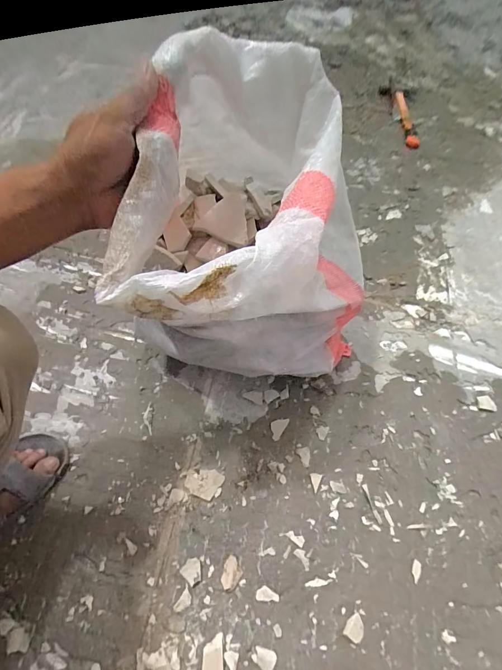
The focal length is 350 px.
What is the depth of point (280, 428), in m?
0.630
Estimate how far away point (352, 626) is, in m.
0.498
